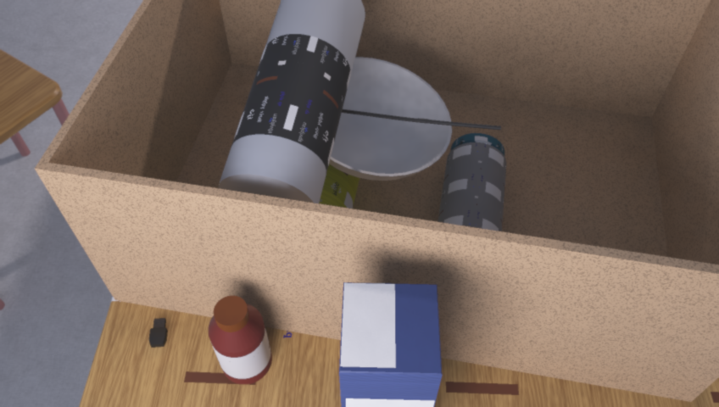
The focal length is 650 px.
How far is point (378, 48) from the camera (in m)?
0.865
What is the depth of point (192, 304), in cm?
67.7
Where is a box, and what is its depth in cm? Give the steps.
Position in the image: (389, 345)
Edge pixels: (341, 344), (440, 344)
Apparent size = 440 - 341 = 99 px
True size ≈ 7.0 cm
Distance = focal length · true size / apparent size = 650 · 7.0 / 99 = 46.0 cm
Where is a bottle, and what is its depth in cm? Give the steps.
Position in the image: (240, 340)
Edge pixels: (214, 348), (265, 330)
Apparent size = √((265 - 214)² + (348 - 330)²) = 54 px
True size ≈ 4.8 cm
Distance = focal length · true size / apparent size = 650 · 4.8 / 54 = 57.8 cm
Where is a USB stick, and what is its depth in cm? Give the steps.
Position in the image: (158, 333)
Edge pixels: (158, 318), (158, 347)
Apparent size = 347 - 318 = 29 px
True size ≈ 3.1 cm
Distance = focal length · true size / apparent size = 650 · 3.1 / 29 = 69.5 cm
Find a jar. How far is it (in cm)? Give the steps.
Position in the image: (474, 183)
Edge pixels: (444, 175), (504, 184)
Apparent size = √((504 - 444)² + (184 - 175)²) = 61 px
True size ≈ 6.8 cm
Distance = focal length · true size / apparent size = 650 · 6.8 / 61 = 72.5 cm
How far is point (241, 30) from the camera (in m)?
0.884
